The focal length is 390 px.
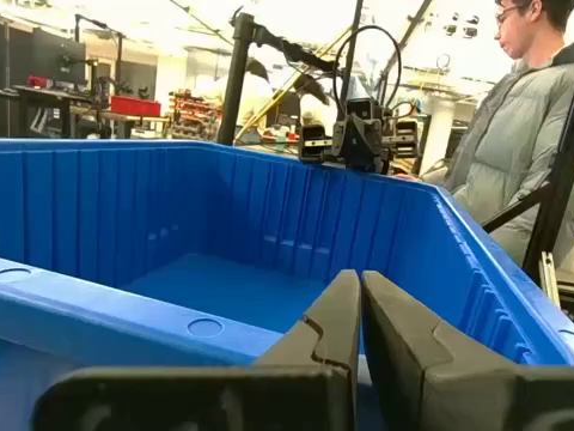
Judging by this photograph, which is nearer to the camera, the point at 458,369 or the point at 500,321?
the point at 458,369

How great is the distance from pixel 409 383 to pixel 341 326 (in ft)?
0.050

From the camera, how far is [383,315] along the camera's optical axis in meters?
0.078

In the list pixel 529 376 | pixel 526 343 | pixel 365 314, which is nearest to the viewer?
pixel 529 376

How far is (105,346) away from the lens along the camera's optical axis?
0.353 feet

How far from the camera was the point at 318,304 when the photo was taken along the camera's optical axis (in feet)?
0.265

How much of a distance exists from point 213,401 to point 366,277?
6.8 cm

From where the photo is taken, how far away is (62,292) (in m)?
0.116

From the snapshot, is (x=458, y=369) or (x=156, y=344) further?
(x=156, y=344)

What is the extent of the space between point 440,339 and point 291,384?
0.039 m

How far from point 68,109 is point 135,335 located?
4.699m

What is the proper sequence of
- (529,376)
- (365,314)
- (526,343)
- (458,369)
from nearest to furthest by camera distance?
(529,376), (458,369), (365,314), (526,343)

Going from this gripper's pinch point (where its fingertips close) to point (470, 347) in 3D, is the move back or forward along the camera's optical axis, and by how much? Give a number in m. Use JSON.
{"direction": "back", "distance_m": 0.047}

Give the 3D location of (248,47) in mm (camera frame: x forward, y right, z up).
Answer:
(1138, -110, 486)

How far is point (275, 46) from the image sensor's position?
3.879ft

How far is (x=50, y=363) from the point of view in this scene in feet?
0.399

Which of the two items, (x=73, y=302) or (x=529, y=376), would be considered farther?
(x=73, y=302)

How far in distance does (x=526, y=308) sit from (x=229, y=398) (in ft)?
0.456

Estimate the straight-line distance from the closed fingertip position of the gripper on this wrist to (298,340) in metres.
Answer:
0.046

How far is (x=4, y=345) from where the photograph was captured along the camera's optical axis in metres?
0.125

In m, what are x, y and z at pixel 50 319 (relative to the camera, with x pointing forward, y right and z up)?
(0.111, -0.064, -0.028)

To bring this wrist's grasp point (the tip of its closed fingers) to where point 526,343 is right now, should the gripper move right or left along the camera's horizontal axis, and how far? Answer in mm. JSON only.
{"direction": "right", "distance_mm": 63}

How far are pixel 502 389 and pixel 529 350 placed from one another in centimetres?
11.2

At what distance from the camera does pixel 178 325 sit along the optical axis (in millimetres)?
106

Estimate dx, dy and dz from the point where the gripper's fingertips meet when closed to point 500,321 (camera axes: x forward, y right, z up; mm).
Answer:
(40, 65, -23)

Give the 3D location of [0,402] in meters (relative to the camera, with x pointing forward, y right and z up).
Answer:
(0.133, -0.092, -0.061)

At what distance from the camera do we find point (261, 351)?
9.7cm
